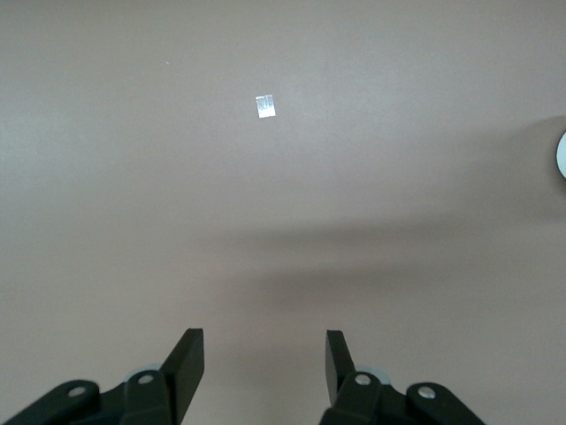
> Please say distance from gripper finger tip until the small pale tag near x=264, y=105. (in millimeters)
401 mm
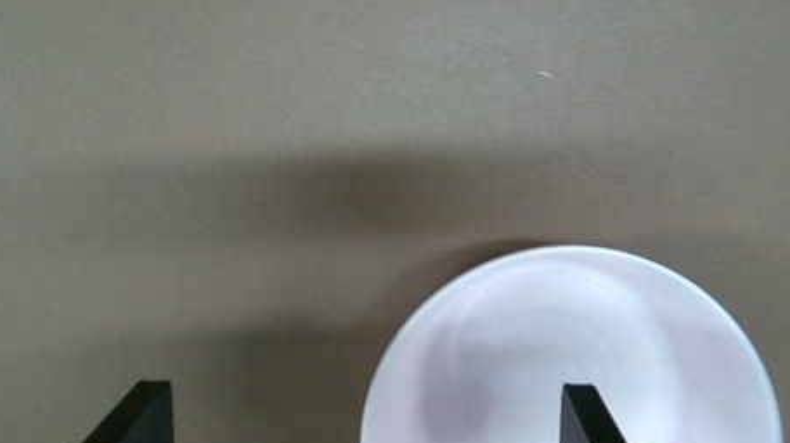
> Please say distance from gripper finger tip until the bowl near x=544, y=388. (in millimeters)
92 mm
